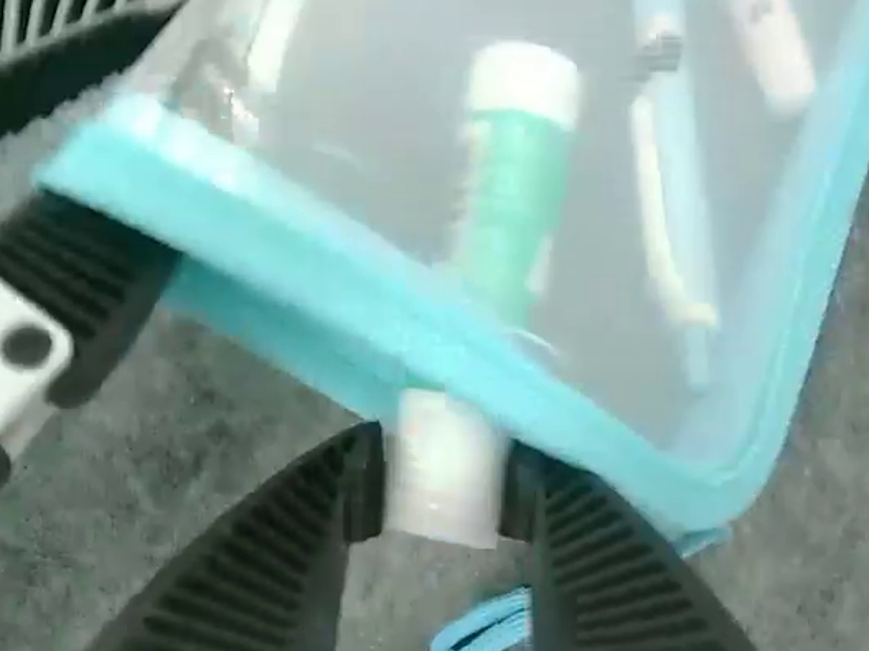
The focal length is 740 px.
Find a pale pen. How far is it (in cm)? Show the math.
Position in the image: (759, 9)
Endpoints: (734, 29), (792, 9)
Span in pixels = √((792 - 734)² + (29 - 9)²) = 61 px
Real span ≈ 1.8 cm
Depth = focal length · real span / span in pixels = 740 · 1.8 / 61 = 21.8 cm
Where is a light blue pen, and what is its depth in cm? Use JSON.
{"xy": [663, 165], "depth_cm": 19.6}
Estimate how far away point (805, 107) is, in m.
0.22
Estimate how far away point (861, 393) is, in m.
0.24
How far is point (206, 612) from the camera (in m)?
0.09
